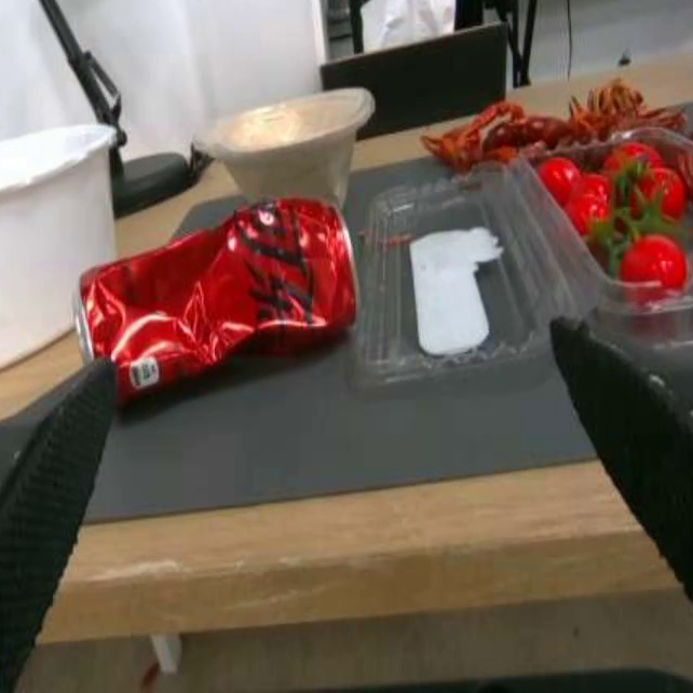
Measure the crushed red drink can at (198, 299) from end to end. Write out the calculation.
Real size ≈ 13.3 cm
Edges: (81, 337), (350, 251)
Size in pixels = √((350 - 81)² + (337 - 251)²) = 282 px
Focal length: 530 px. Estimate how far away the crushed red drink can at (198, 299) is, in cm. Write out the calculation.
Distance = focal length × real size / size in pixels = 530 × 13.3 / 282 = 25.0 cm
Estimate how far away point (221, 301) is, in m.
0.265
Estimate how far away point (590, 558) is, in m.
0.166
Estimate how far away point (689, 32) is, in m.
2.490
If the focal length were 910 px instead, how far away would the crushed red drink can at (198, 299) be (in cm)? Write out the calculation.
Distance = focal length × real size / size in pixels = 910 × 13.3 / 282 = 42.9 cm
